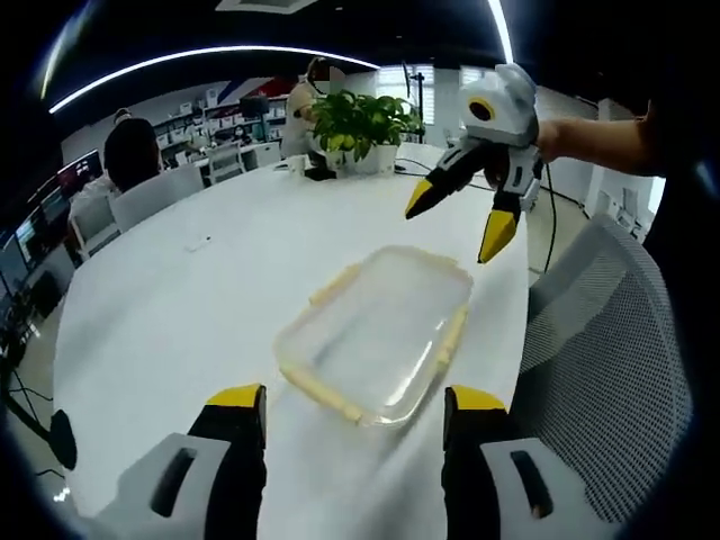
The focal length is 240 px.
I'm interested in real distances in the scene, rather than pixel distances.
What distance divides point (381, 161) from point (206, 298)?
676mm

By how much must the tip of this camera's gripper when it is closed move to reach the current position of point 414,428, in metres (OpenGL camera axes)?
(0.051, -0.076, -0.044)

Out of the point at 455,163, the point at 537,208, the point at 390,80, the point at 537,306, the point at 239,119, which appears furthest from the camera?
the point at 390,80

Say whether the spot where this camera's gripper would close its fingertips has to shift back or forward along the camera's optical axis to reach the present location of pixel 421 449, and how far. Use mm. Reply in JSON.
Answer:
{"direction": "forward", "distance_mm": 27}

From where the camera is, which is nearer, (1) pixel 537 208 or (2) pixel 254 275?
(2) pixel 254 275

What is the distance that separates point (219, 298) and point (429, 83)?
6.091m

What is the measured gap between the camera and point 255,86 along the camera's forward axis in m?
3.852

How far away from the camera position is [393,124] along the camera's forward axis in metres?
0.656

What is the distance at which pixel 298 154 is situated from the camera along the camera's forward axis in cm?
144.1

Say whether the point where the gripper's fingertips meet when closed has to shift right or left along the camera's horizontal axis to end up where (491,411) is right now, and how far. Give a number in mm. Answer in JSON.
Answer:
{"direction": "right", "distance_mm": 56}

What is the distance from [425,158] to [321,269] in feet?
3.493

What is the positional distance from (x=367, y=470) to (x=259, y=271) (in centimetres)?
30.4

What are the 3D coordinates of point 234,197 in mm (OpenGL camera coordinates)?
(-401, 265, -680)

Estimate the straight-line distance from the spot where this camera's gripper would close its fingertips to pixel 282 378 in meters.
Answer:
0.118

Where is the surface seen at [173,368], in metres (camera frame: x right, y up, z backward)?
(-0.213, -0.106, -0.203)

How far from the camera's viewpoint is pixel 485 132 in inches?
7.21

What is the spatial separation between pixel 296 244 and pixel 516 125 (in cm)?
36.9

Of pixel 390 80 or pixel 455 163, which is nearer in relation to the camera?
pixel 455 163

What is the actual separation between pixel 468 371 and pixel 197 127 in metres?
5.829

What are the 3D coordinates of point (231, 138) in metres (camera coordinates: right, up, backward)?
(-2.720, 3.018, -4.007)

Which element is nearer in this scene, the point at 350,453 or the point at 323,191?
the point at 350,453

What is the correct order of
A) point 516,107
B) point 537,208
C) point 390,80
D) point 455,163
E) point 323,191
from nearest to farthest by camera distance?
point 516,107 < point 455,163 < point 323,191 < point 537,208 < point 390,80

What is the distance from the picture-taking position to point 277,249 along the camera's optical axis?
15.60 inches

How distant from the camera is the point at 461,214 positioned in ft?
1.666

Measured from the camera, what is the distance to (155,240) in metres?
0.487

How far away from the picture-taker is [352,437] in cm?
16.4

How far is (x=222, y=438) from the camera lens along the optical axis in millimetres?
58
